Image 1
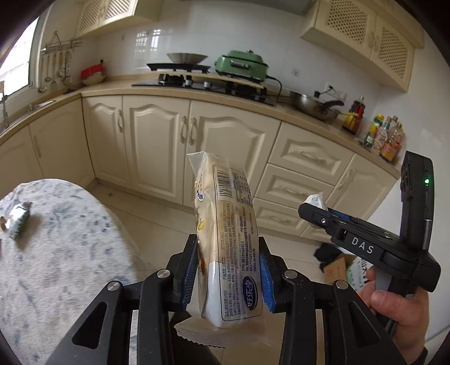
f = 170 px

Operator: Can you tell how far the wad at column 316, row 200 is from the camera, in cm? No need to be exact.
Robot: 19
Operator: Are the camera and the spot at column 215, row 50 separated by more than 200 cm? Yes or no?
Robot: No.
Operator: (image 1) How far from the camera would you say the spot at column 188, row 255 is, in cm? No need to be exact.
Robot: 9
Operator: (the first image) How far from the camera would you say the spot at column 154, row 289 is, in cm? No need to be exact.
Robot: 6
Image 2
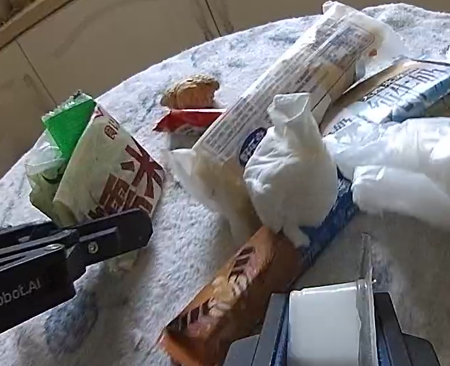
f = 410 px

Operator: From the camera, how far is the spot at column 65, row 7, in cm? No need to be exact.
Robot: 73
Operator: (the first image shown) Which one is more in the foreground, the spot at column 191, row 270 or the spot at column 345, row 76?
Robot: spot at column 191, row 270
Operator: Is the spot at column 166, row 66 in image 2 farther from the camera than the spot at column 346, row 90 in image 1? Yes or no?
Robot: No.
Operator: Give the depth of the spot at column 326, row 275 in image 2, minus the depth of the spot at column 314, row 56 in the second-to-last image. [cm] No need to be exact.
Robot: -65
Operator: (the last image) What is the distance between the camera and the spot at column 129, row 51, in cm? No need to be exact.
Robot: 81
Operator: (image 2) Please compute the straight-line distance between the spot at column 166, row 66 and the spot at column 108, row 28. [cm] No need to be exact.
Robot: 53
